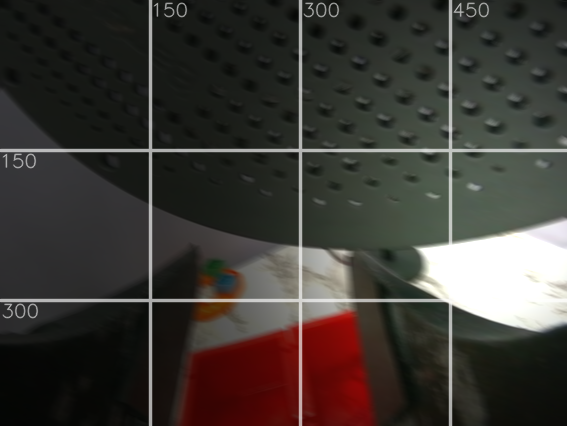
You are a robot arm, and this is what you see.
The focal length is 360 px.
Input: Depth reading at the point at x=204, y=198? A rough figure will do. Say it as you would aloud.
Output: Sixty-six millimetres
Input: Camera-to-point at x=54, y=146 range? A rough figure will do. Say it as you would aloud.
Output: Five hundred sixty-six millimetres
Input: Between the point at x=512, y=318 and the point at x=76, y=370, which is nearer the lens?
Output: The point at x=76, y=370
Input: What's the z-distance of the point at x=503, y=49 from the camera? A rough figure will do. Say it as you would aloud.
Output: Forty-nine millimetres
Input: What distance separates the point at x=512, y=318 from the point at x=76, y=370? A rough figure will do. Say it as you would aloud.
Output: Five hundred twenty-seven millimetres
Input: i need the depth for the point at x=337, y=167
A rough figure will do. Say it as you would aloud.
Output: Fifty-eight millimetres
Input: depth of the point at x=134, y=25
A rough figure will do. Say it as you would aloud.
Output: Sixty-one millimetres
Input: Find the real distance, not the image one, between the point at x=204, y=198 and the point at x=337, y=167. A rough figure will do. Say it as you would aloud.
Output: Twenty-five millimetres
